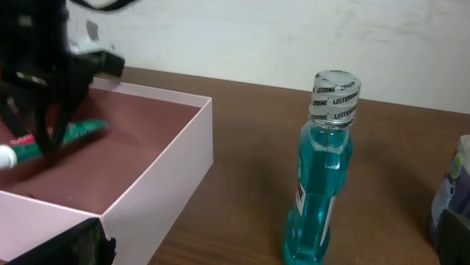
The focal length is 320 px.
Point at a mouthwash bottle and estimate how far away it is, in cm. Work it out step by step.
Pixel: (325, 143)
Edges: (297, 171), (345, 178)
Span in the image = √((345 - 297)² + (178 - 171)²) = 49 px
Real span ≈ 3.3 cm
Depth = focal length · real span / span in the image = 320 · 3.3 / 49 = 21.6 cm
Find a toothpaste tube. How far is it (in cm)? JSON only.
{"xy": [22, 150], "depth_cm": 29.8}
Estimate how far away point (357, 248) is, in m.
0.308
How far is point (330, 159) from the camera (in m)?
0.212
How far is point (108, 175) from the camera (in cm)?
37.6
